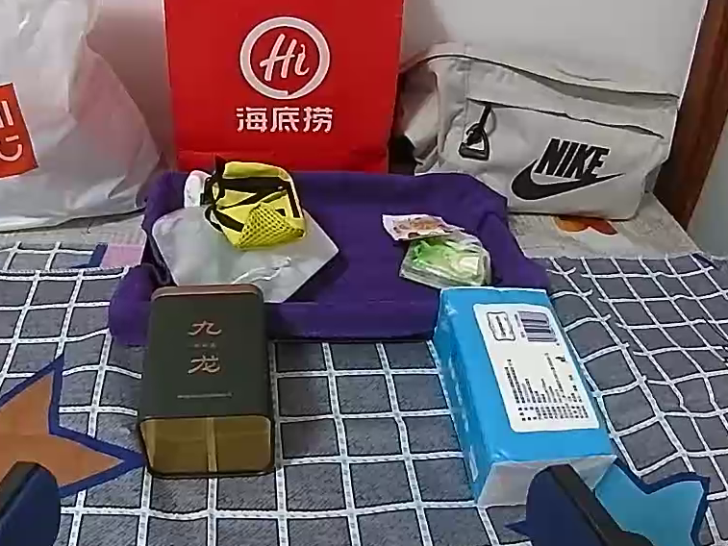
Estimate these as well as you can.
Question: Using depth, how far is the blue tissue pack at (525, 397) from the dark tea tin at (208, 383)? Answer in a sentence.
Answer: The Euclidean distance from the blue tissue pack to the dark tea tin measures 19.7 centimeters.

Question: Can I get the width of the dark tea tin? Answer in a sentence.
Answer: The span of the dark tea tin from edge to edge is 7.8 centimeters.

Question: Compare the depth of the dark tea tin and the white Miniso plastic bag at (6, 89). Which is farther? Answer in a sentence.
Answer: Of the dark tea tin and the white Miniso plastic bag at (6, 89), the more remote from the camera is the white Miniso plastic bag.

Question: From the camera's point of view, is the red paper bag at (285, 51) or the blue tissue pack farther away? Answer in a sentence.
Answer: Between the red paper bag at (285, 51) and the blue tissue pack, the one that lies farther from the camera is the red paper bag.

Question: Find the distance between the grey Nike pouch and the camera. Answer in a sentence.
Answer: The photo places the grey Nike pouch at a depth of 57.6 centimeters.

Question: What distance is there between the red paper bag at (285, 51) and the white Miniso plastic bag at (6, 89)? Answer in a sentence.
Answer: The distance from the red paper bag at (285, 51) to the white Miniso plastic bag at (6, 89) is 25.9 centimeters.

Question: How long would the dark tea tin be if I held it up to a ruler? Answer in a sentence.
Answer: The longest measurement of the dark tea tin is around 13.0 centimeters.

